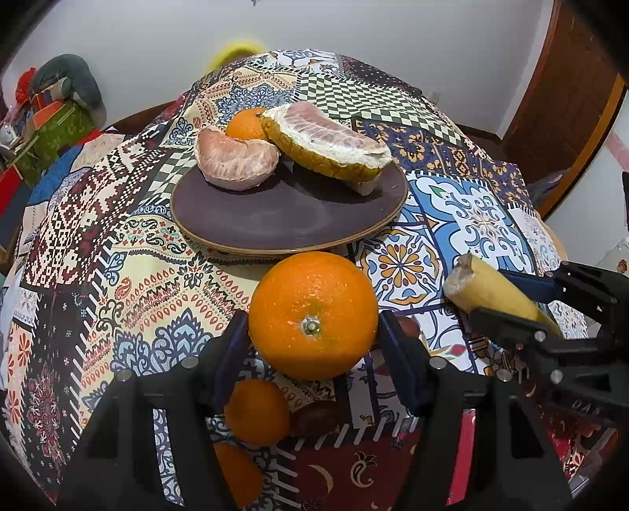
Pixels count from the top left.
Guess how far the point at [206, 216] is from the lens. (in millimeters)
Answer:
155
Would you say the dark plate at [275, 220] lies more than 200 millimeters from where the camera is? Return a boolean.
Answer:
false
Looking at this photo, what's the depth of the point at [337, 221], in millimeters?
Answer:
163
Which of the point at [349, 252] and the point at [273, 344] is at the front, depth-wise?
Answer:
point at [273, 344]
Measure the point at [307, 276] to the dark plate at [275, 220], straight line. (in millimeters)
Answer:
79
